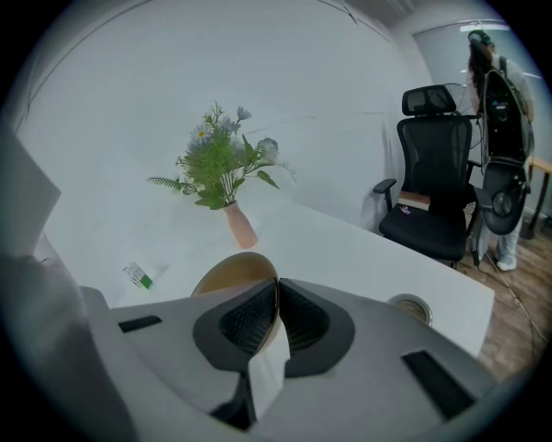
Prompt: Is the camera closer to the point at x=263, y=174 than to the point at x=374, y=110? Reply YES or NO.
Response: YES

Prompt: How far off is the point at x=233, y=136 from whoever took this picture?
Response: 19.2 centimeters

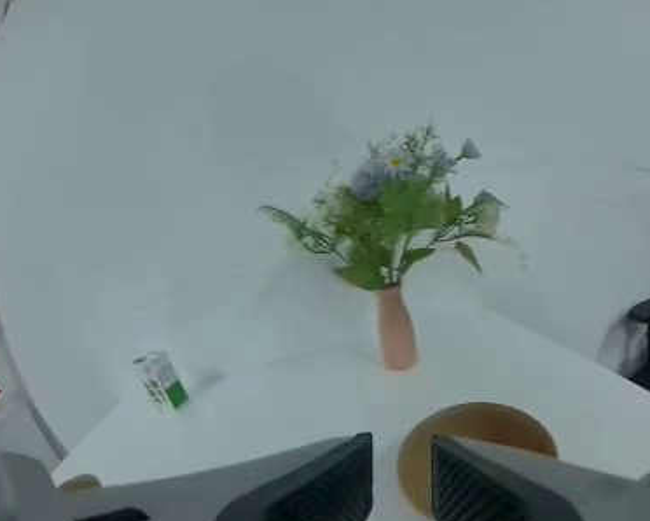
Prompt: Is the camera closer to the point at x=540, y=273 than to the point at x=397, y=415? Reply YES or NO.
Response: NO

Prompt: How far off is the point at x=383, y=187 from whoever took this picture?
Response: 27.8 centimeters

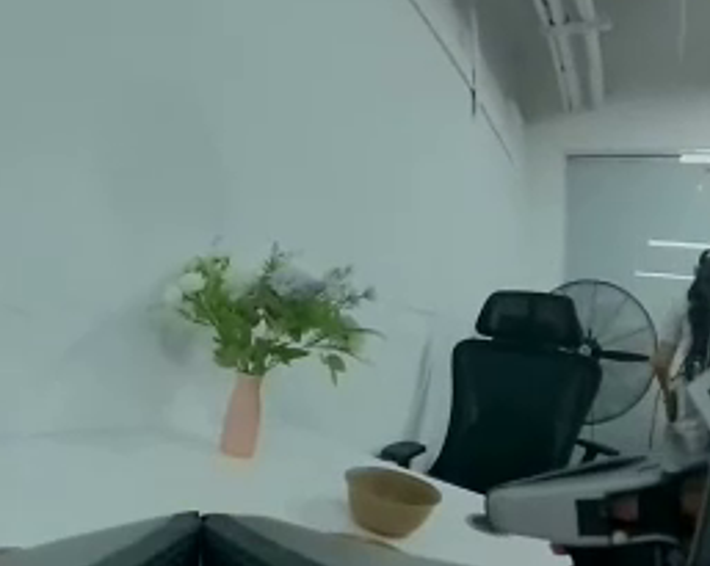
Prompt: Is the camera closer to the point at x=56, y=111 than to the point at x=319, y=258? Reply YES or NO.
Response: YES

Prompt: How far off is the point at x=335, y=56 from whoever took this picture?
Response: 102.1 centimeters

